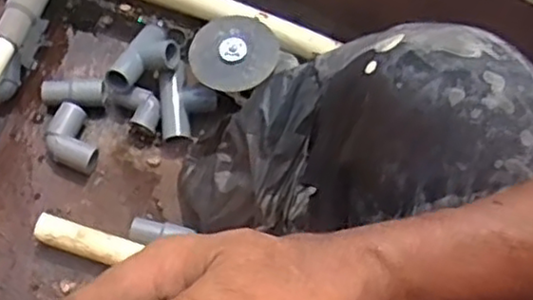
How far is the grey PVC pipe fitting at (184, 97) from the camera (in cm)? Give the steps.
Edge pixels: (183, 62), (183, 140)
Real size: about 9.3 cm
Size in pixels = 140 - 62 = 78 px
Focal length: about 690 px
Depth = focal length * real size / size in pixels = 690 * 9.3 / 78 = 82.3 cm
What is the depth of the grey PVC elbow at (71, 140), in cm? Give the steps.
Edge pixels: (72, 102), (72, 172)
Real size: about 8.2 cm
Size in pixels = 172 - 102 = 70 px
Depth = focal length * real size / size in pixels = 690 * 8.2 / 70 = 80.8 cm
